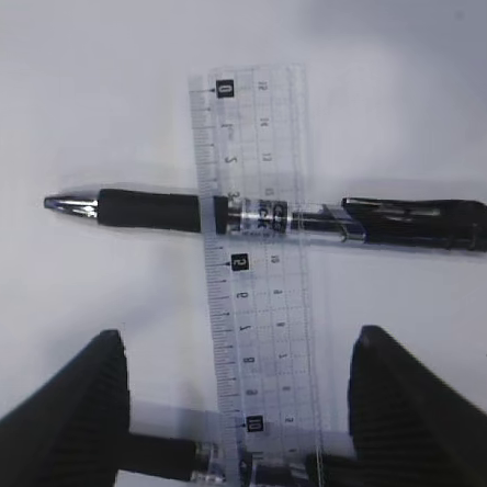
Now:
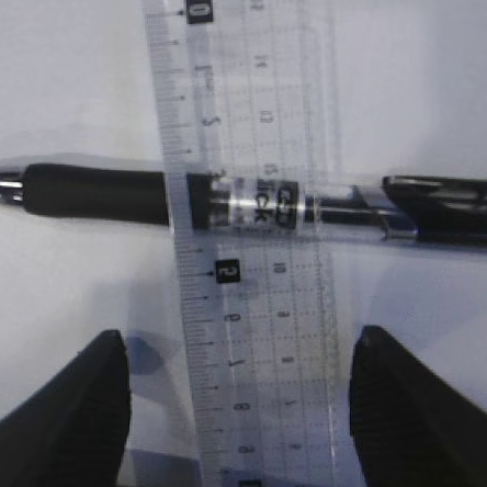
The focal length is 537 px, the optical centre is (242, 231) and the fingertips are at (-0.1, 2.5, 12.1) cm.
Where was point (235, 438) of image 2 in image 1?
[244, 383]
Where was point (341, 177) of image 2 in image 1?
[315, 198]
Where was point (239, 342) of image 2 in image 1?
[247, 312]
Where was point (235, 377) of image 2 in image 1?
[244, 338]
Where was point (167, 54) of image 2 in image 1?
[203, 116]
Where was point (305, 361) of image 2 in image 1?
[292, 325]
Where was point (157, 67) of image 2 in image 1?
[196, 125]
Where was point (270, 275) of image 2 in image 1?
[268, 264]
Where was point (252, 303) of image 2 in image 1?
[256, 284]
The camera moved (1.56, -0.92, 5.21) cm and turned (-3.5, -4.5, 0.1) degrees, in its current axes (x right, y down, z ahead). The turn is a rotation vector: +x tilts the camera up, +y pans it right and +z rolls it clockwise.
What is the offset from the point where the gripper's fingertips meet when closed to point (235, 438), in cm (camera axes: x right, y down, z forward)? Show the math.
Same point in image 1: (244, 383)
Lens distortion: small
Without the rotation = (244, 383) rotated by (3.5, 4.5, -0.1) degrees = (286, 349)
Shift in y = 349 − 438 = -89 px
Pixels from centre = 349 − 231 = 118 px
Depth = (focal length × move down − pixels from centre × move ahead) ÷ shift = (537 × (-0.92) − 118 × 5.21) ÷ (-89) = (-494.04 − 614.78) ÷ (-89) = -1108.82 ÷ (-89) = 12.5 cm
Right of the camera = (x − centre x) × depth ÷ focal length = (235 − 242) × 12.5 ÷ 537 = -0.2 cm
Down from the camera = (y − centre y) × depth ÷ focal length = (438 − 231) × 12.5 ÷ 537 = 4.8 cm
From the fingertips = (right, down, depth) − fingertips = (-0.2, 4.8, 12.5) − (-0.1, 2.5, 12.1) = (-0.1, 2.3, 0.4) cm
Is that point where the fingertips would close? no
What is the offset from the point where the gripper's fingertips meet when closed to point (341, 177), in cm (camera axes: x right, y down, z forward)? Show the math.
Same point in image 1: (315, 198)
Lens distortion: small, but the shift is too small to rely on once the turn is undone
Estimated depth ≈ 11.7 cm
Right of the camera = (x − centre x) × depth ÷ focal length = (341 − 242) × 11.7 ÷ 537 = 2.2 cm
Down from the camera = (y − centre y) × depth ÷ focal length = (177 − 231) × 11.7 ÷ 537 = -1.2 cm
From the fingertips = (right, down, depth) − fingertips = (2.2, -1.2, 11.7) − (-0.1, 2.5, 12.1) = (2.3, -3.7, -0.4) cm
Is that point where the fingertips would close? no
